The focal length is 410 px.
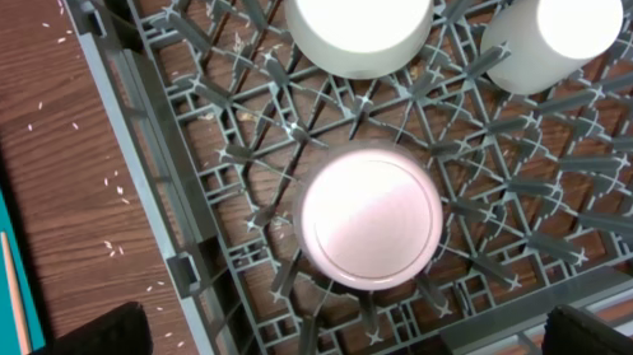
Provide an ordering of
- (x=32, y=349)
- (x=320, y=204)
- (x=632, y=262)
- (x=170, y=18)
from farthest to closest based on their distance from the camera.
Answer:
(x=32, y=349), (x=632, y=262), (x=170, y=18), (x=320, y=204)

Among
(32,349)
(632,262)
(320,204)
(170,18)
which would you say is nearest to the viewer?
(320,204)

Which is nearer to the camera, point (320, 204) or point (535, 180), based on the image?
point (320, 204)

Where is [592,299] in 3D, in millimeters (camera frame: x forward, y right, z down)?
(313, 220, 98)

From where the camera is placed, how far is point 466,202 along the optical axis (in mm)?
346

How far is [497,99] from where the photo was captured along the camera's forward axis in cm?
35.9

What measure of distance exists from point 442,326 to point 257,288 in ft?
0.55

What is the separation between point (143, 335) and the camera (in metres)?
0.10

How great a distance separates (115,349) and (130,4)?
353mm

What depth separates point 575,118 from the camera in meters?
0.34

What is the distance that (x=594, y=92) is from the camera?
30.4 centimetres

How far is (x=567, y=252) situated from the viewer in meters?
0.31

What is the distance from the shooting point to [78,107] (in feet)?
1.27

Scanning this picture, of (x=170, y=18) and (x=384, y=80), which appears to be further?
(x=384, y=80)

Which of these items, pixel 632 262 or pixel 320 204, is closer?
pixel 320 204

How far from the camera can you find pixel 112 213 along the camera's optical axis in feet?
1.28

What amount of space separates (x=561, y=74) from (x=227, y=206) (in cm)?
28.8

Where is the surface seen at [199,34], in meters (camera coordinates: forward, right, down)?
(0.342, -0.095, -0.116)

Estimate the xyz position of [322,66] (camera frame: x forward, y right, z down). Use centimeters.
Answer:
(32.3, 0.5, -8.7)

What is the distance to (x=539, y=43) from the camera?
25.9 centimetres

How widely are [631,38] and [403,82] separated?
20.9 cm

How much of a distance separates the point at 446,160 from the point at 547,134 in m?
0.10

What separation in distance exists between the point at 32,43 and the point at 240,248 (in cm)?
26.5
